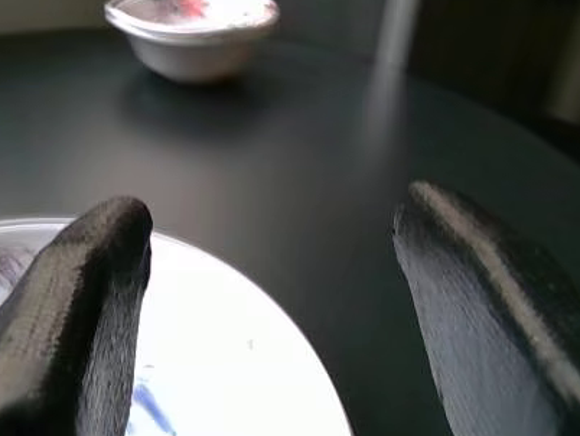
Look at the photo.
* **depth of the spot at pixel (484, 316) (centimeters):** 7.5
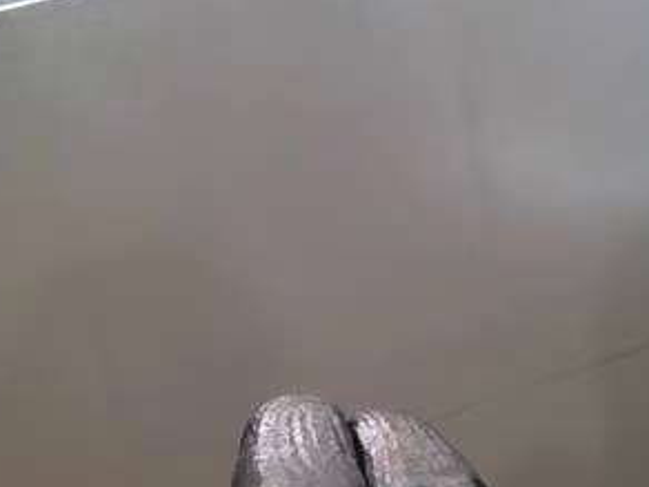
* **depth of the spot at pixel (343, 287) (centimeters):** 40.4
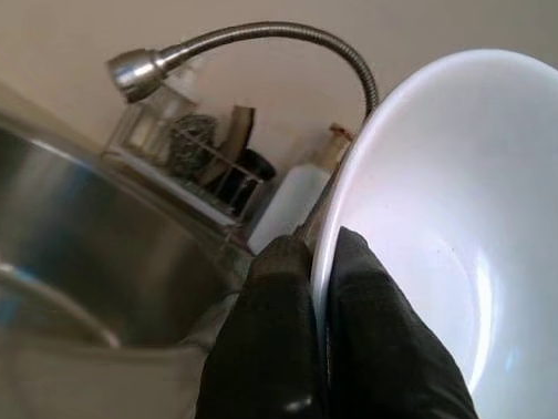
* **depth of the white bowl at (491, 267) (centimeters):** 15.4
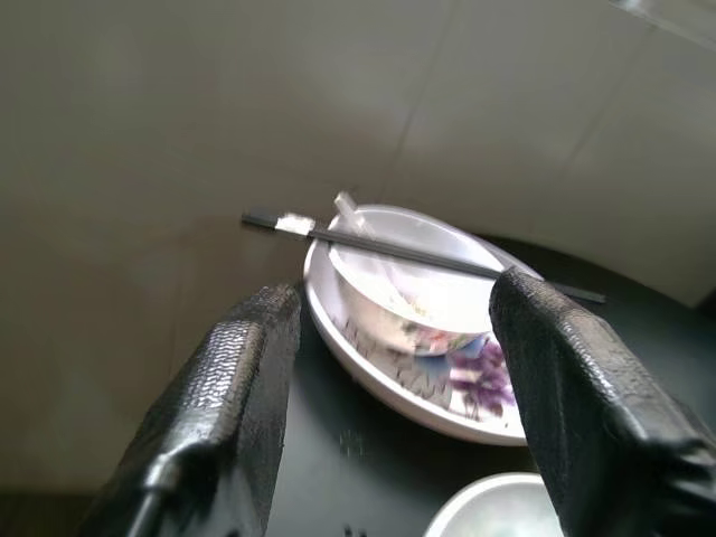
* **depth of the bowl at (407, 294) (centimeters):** 29.0
